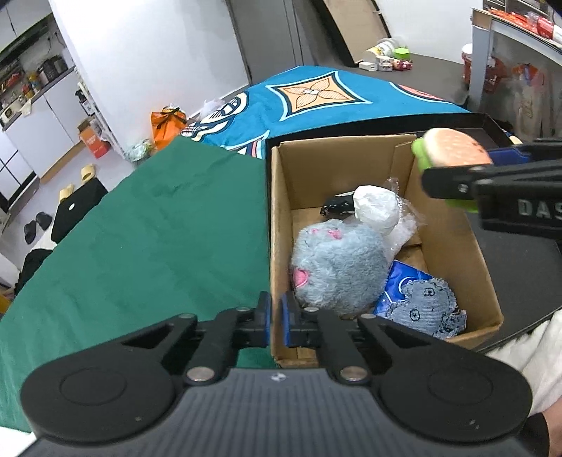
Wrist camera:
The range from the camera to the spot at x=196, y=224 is 36.3 centimeters.
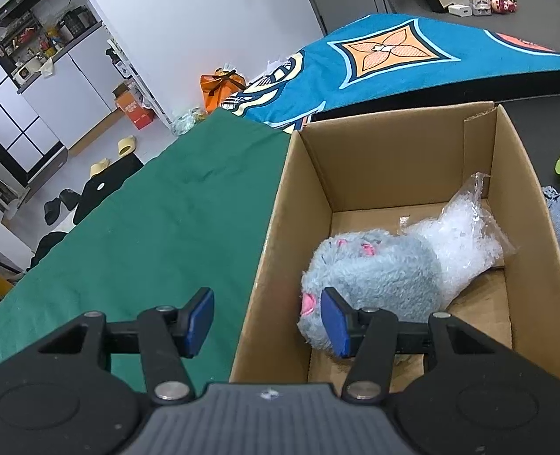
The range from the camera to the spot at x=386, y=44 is 48.1 centimeters.
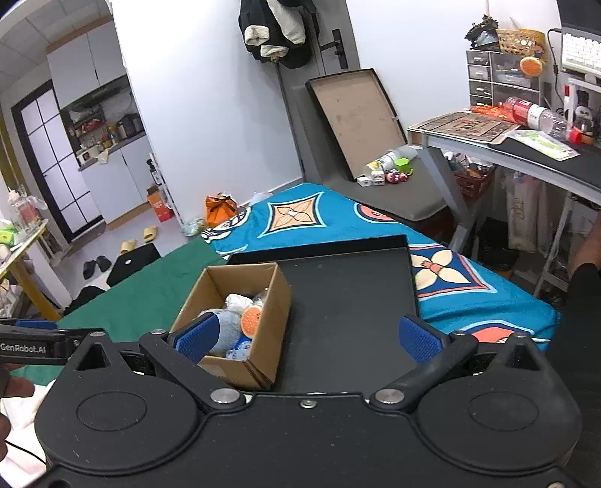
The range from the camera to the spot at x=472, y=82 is 58.3 centimeters.
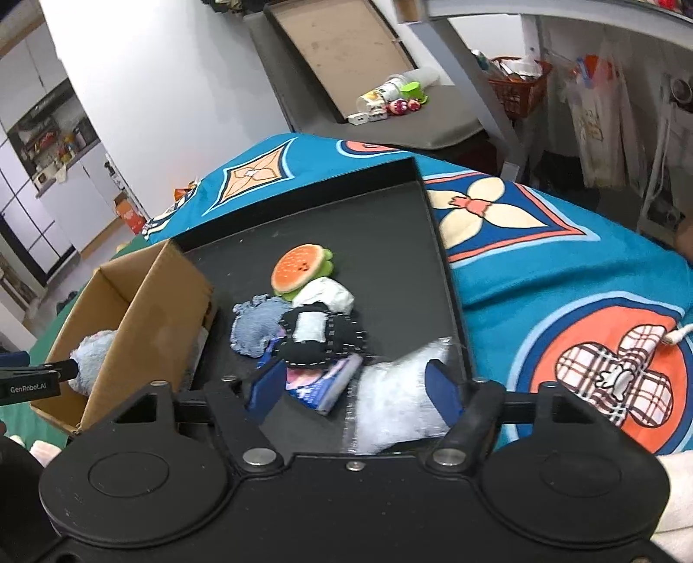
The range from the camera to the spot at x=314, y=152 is 54.6 centimeters.
